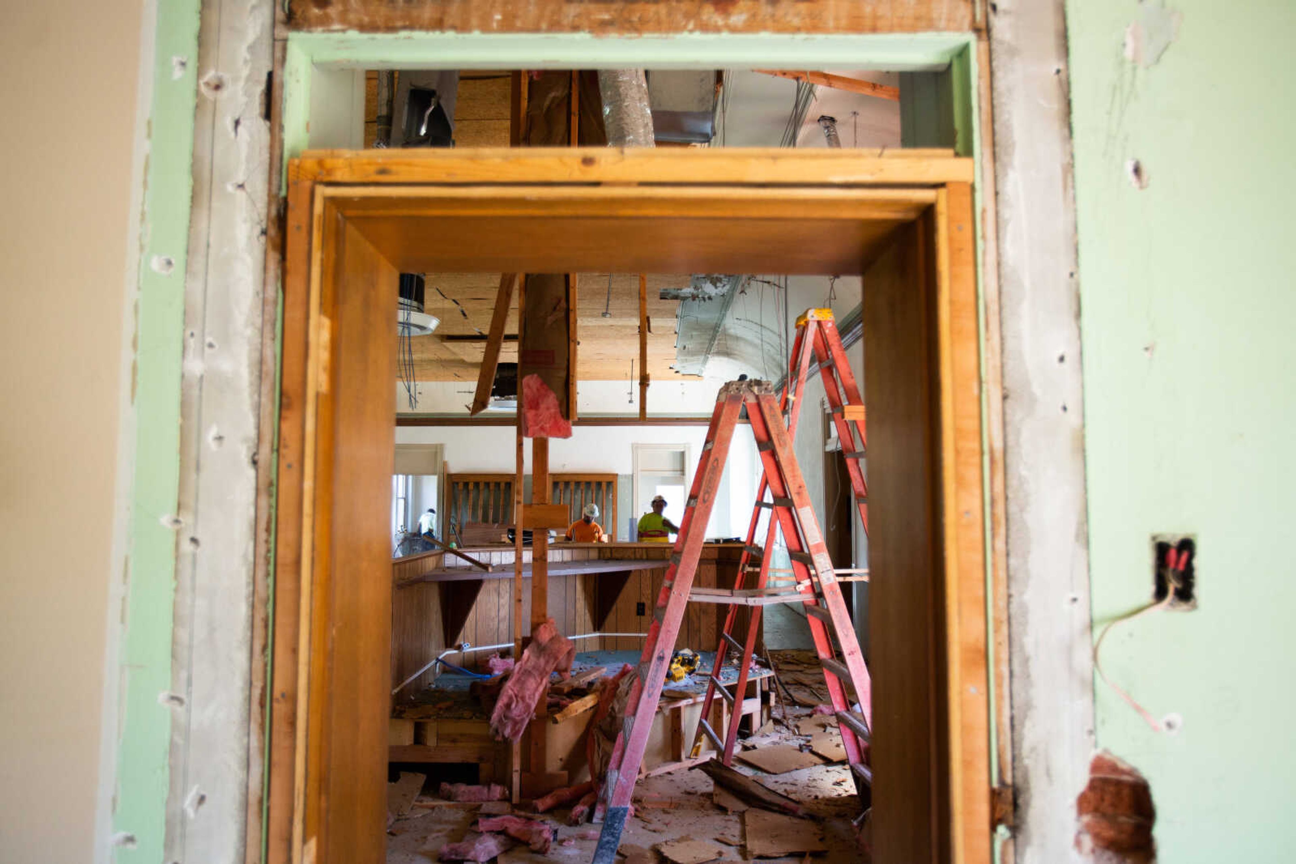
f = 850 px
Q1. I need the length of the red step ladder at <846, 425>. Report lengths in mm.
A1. ~2550 millimeters

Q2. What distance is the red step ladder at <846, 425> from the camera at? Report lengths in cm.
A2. ~454.3 centimeters

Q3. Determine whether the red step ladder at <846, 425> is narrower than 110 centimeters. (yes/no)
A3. Yes

